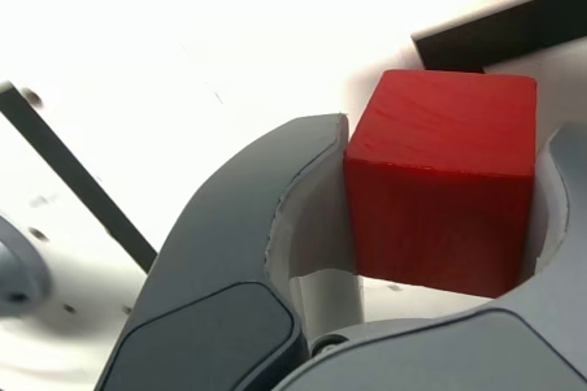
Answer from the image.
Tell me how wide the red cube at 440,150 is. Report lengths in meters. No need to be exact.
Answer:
Looks like 0.04 m.
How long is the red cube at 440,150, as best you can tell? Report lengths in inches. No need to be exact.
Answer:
Maybe 2 in.
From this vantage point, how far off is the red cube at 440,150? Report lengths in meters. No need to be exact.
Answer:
Around 0.10 m.
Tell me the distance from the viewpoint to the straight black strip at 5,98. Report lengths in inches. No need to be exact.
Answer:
9 in from the camera.
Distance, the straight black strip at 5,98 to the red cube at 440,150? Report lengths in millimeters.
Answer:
It's about 213 mm.
